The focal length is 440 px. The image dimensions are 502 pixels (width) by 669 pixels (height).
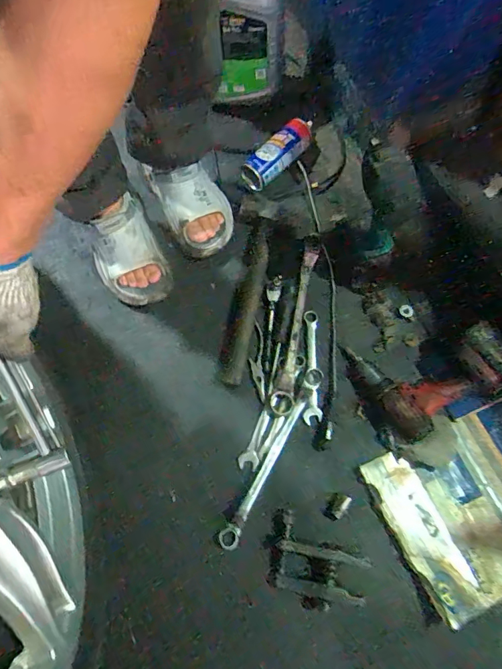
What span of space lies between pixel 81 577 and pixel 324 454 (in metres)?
0.42

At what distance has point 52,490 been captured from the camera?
666mm

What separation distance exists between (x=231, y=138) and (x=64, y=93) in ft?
2.36

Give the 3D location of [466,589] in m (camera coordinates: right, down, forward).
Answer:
(0.351, 0.414, 0.715)

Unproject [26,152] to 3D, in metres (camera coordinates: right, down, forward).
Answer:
(-0.163, -0.132, 0.319)

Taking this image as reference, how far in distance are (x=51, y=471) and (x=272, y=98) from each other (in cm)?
84.0

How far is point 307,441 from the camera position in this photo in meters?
0.79

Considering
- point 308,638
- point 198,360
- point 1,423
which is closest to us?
point 1,423

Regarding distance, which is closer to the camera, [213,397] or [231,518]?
[231,518]

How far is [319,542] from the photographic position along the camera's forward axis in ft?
2.37

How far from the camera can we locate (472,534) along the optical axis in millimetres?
750

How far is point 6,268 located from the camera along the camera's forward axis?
39.6 centimetres

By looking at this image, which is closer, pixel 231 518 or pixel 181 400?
pixel 231 518

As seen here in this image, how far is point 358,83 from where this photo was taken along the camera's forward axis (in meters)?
0.87

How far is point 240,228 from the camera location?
0.93 meters

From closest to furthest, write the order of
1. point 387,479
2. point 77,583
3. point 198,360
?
point 77,583, point 387,479, point 198,360

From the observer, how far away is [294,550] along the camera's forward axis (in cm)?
72.2

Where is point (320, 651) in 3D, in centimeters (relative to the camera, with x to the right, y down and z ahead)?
(10.6, 47.9, 66.4)

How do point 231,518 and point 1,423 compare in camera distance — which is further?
point 231,518

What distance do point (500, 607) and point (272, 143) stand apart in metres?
0.94

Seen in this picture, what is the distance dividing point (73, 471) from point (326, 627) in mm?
464

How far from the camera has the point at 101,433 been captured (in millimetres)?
768

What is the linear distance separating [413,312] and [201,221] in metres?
0.46
